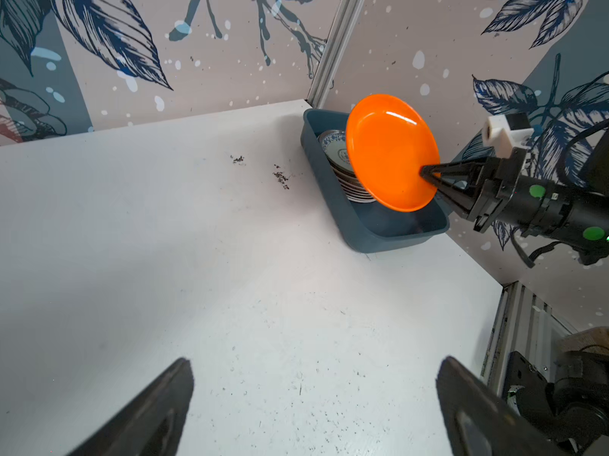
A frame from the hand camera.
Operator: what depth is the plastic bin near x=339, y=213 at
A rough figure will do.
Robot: Approximately 48 cm.
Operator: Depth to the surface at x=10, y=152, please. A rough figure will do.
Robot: 37 cm, roughly.
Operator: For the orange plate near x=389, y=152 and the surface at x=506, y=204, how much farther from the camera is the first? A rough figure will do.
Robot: That's about 6 cm.
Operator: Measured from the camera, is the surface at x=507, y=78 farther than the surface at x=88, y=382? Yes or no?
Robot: Yes.
